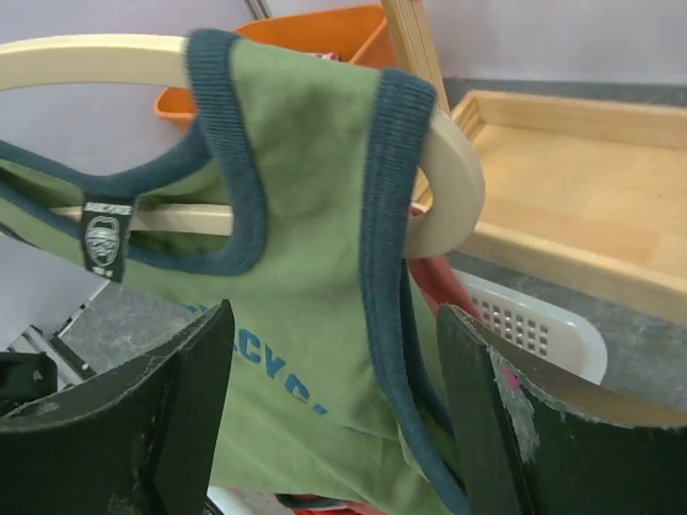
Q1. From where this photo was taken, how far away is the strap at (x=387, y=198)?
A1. 14.7 centimetres

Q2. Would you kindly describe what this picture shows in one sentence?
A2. A green sleeveless top with blue trim hangs on a pale hanger in front of dark gripper fingers, with an orange bin, a white plastic basket and a wooden tray behind it.

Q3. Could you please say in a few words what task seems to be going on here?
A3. Handling a top on a hanger

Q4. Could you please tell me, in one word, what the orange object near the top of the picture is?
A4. Bin

